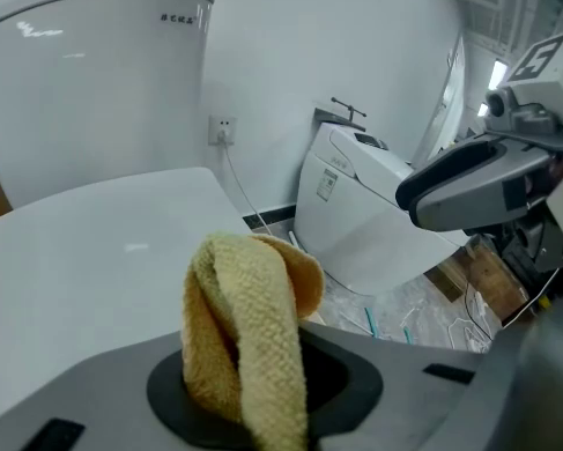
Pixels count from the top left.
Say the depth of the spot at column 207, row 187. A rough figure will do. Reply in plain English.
Close to 0.22 m.
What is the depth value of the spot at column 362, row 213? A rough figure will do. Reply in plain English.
Maybe 0.54 m.
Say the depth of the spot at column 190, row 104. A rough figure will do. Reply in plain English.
0.22 m from the camera.
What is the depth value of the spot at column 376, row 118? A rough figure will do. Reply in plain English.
Estimated at 0.92 m.
